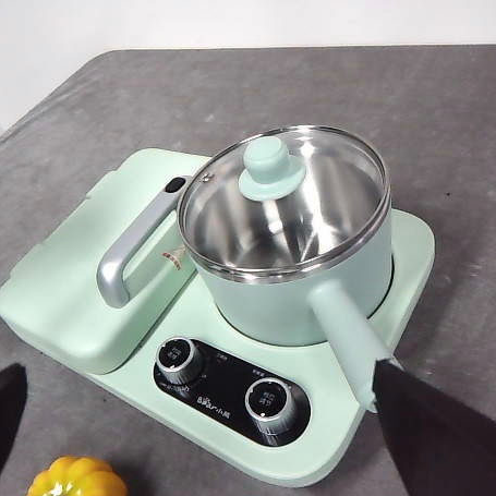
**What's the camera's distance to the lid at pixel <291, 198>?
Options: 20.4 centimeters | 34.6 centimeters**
34.6 centimeters

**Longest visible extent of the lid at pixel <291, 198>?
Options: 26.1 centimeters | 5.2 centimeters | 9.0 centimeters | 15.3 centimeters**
15.3 centimeters

